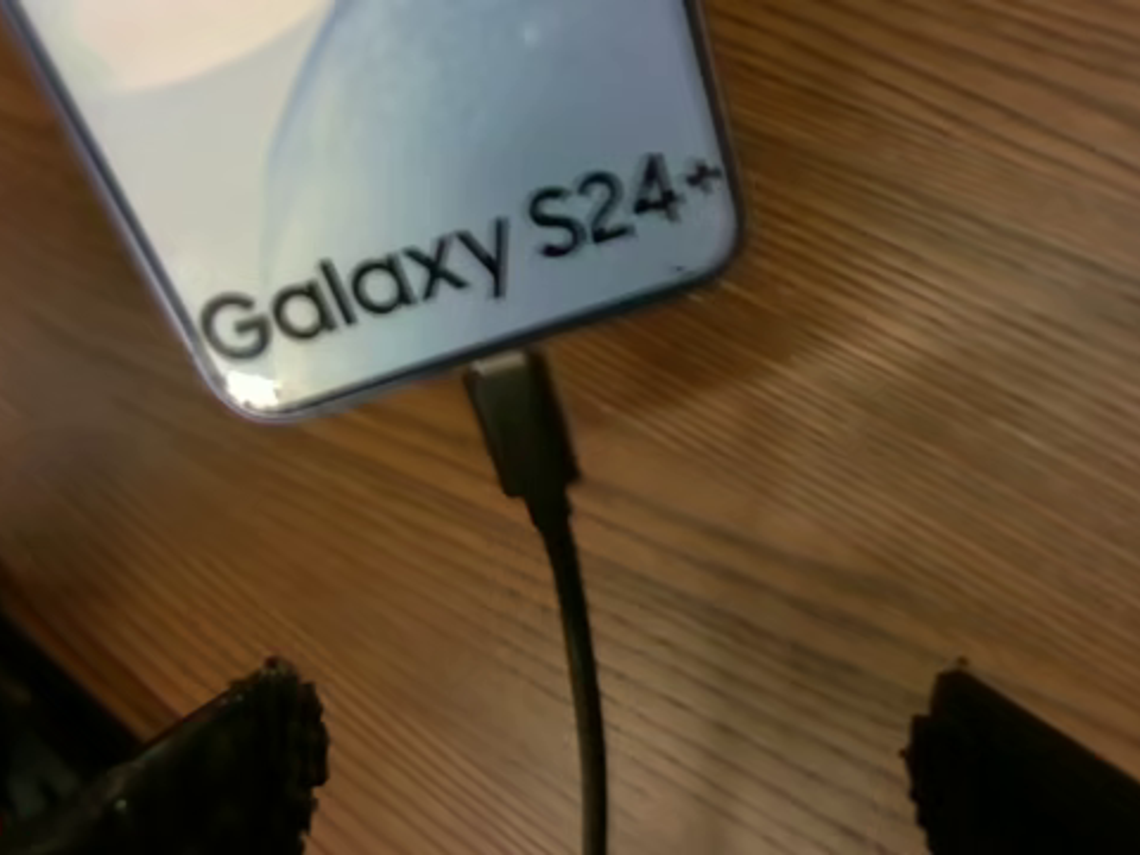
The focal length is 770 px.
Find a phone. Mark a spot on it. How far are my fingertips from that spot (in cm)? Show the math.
Where the fingertips would meet: pixel (630, 706), depth ≈ 9.5 cm
Phone: pixel (414, 179), depth ≈ 9.2 cm
Forward = object depth - fingertip depth = 9.2 - 9.5 = -0.3 cm
Right of the fingertips ≈ -2.6 cm
Down from the fingertips ≈ -6.4 cm
Total distance = √(forward² + right² + down²) = √((-0.3)² + (-2.6)² + (-6.4)²) = 6.9 cm
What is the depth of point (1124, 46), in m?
0.177
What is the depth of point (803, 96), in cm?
20.3
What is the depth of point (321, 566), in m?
0.264
